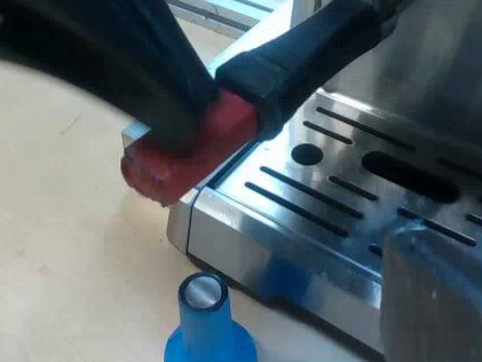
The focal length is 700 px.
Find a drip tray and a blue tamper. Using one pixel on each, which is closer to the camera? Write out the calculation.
Drip tray: at (365, 189), depth ≈ 39.4 cm
Blue tamper: at (207, 339), depth ≈ 34.7 cm
Comparison: 34.7 < 39.4
Closer: blue tamper
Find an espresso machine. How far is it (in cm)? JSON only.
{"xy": [447, 30], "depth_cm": 37.8}
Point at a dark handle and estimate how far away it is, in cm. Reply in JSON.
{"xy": [309, 52], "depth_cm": 25.7}
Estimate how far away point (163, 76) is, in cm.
22.0
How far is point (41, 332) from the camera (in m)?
0.41
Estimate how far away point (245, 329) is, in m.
0.39
